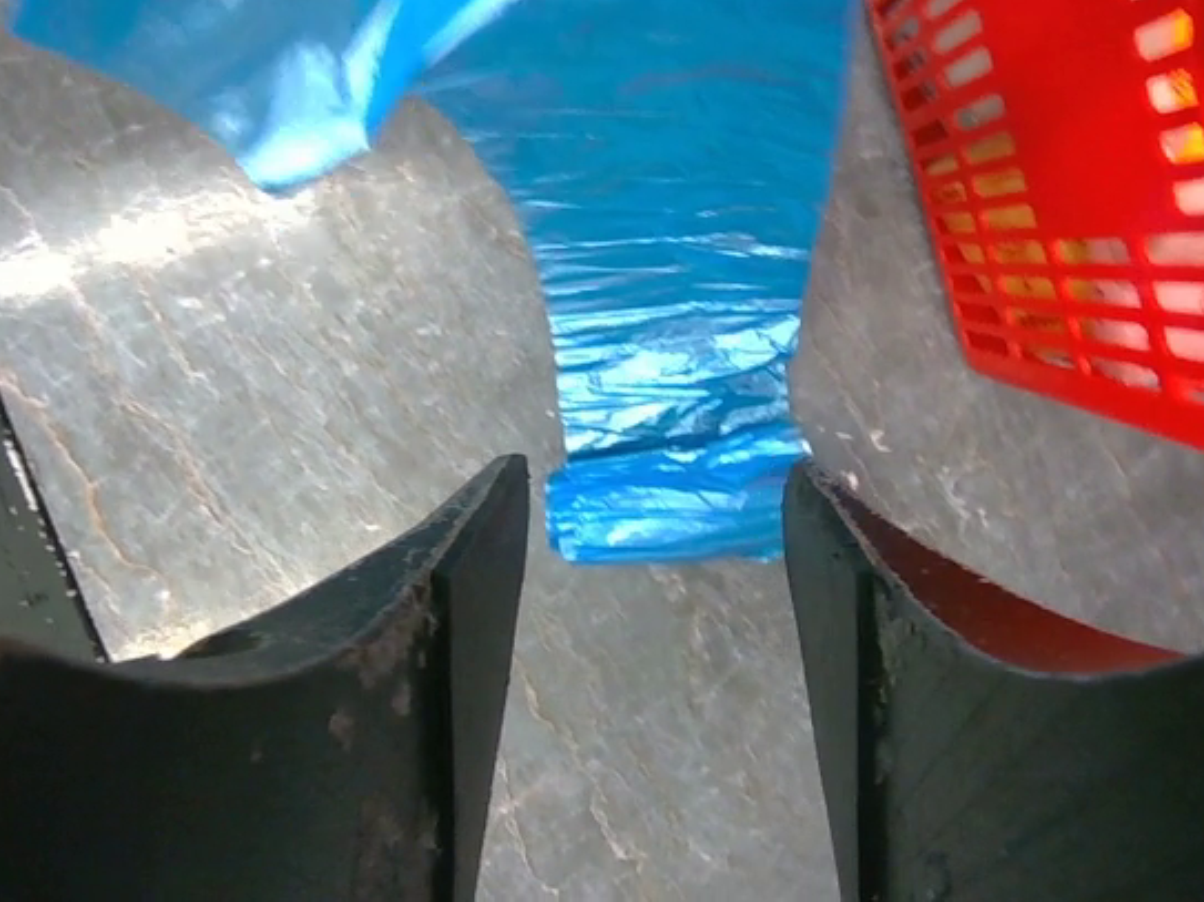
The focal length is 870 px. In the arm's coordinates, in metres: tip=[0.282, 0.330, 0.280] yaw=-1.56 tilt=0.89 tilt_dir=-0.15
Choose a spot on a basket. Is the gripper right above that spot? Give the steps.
Basket: pixel (1154, 287)
Going straight down, the gripper lands at: (548, 407)
Gap right in the picture ≈ 0.182 m
Gap up in the picture ≈ 0.043 m
Picture right, in the arm's axes = (cos(yaw), sin(yaw)) = (cos(-1.56), sin(-1.56)) = (0.011, -1.000)
Picture up, in the arm's axes = (-sin(yaw), cos(yaw)) = (1.000, 0.011)
Move = gap right * picture right + gap up * picture up = 0.182 * (0.011, -1.000) + 0.043 * (1.000, 0.011) = (0.045, -0.182) m
Goal = tip + move = (0.282, 0.330) + (0.045, -0.182) = (0.327, 0.148) m
Length of the move = sqrt(0.045^2 + (-0.182)^2) = 0.187 m
Lined up (within 0.02 m)? 0.187 >= 0.02, so no
